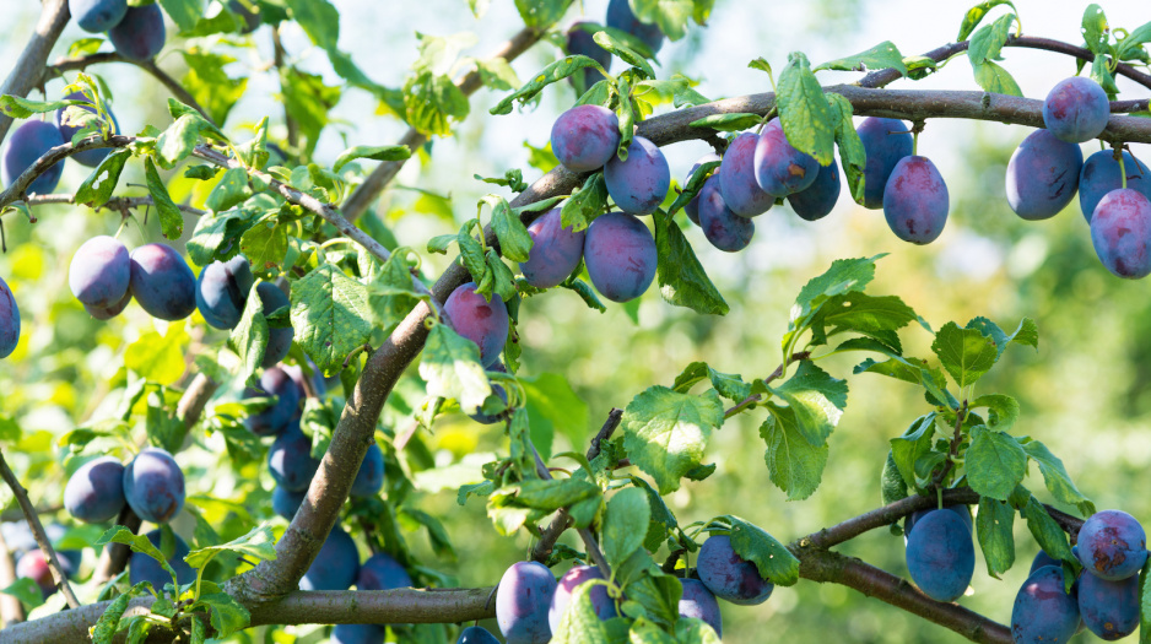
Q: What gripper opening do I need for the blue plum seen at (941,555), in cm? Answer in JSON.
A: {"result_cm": 3.5}
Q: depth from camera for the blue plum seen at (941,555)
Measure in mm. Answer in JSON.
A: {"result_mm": 696}
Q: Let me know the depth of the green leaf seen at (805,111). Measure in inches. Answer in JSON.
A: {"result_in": 22.7}
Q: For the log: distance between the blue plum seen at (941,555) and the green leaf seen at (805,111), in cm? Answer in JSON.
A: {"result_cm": 25.6}
